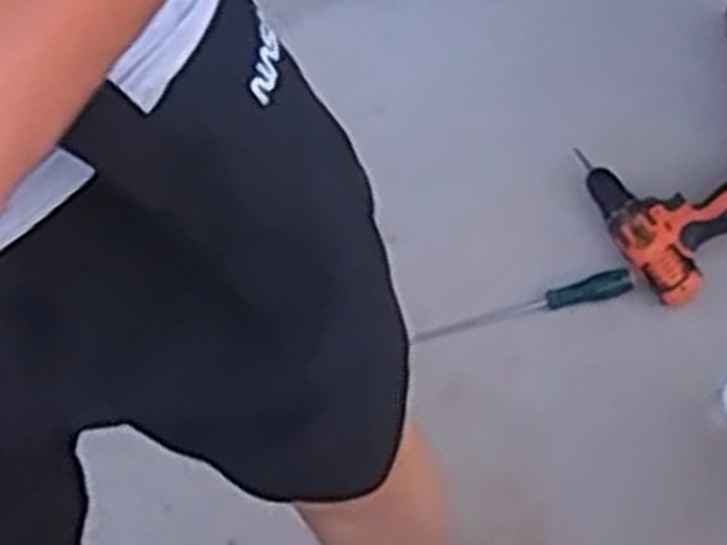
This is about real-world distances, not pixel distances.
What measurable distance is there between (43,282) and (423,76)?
85.5cm

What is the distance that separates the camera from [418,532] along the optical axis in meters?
0.87

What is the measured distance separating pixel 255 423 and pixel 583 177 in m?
0.69

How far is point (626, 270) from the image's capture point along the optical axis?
1.18 m

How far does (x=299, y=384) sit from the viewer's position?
587 millimetres

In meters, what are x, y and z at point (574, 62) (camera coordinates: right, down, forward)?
(0.233, -0.231, 1.279)

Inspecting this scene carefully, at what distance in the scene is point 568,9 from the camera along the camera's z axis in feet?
4.31

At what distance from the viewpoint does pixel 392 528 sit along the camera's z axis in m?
0.85

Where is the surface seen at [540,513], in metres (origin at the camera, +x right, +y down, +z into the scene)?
(0.169, 0.224, 1.123)

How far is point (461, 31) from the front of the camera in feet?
4.38

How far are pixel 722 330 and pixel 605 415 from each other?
14.4 cm

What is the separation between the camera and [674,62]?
4.114 feet

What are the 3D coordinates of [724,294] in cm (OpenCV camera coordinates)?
(36.4, 2.6, 115.8)

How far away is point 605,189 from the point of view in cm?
119.6

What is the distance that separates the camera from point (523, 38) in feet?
4.33

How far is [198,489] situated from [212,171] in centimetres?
73.1
